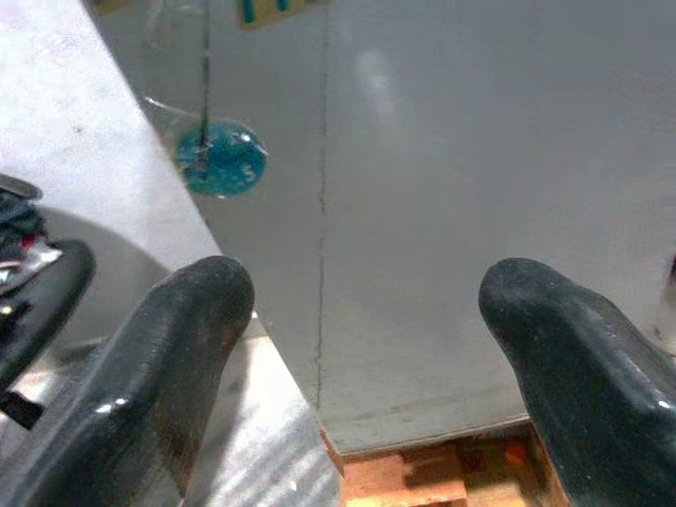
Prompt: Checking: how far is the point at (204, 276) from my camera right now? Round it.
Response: Roughly 8 centimetres.

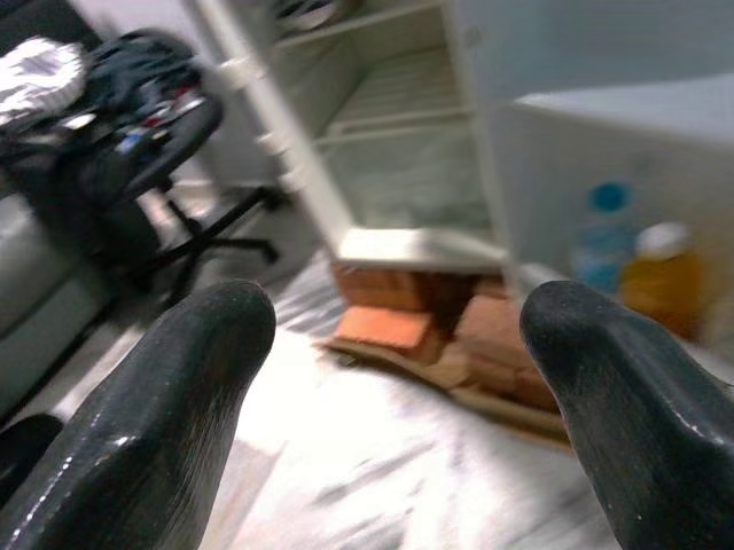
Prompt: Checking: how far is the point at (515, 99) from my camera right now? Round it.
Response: Roughly 42 centimetres.

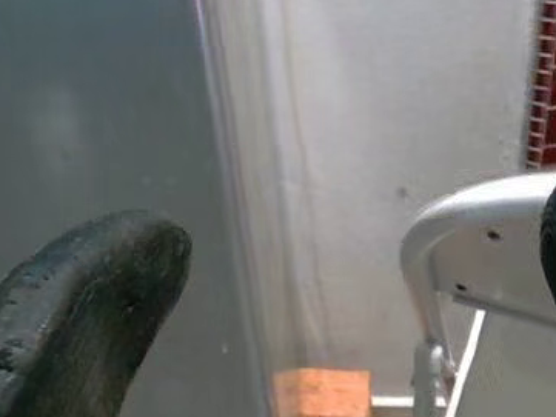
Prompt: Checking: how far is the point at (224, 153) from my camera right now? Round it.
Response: Roughly 37 centimetres.

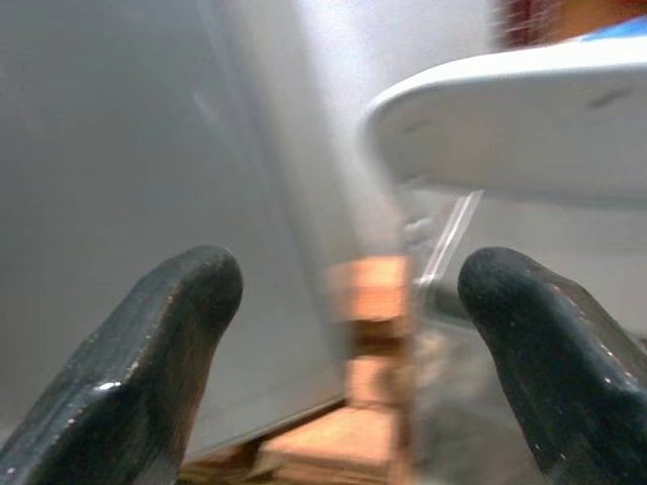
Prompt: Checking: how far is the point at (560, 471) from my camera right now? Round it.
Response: Roughly 7 centimetres.

